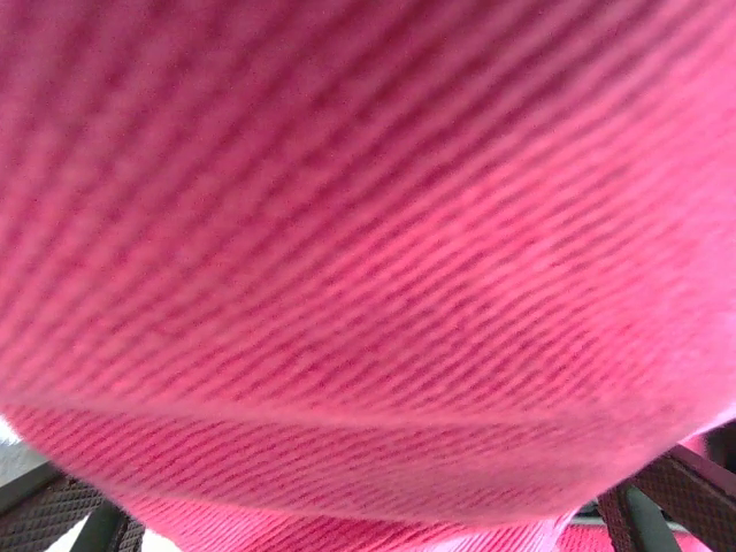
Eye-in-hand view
Question: how far away is the spot at column 482, row 244 from the camera in this shot
Answer: 4.8 cm

Question: So how far away from us is the spot at column 232, row 468 in this picture?
Answer: 6.5 cm

Question: what depth is the spot at column 50, row 516 at
Answer: 6.5 cm

Question: depth of the spot at column 638, row 485
Answer: 7.8 cm

Question: If you measured straight from the spot at column 482, row 244 to the spot at column 638, row 485 with a ruler, what would you get?
Answer: 6.2 cm

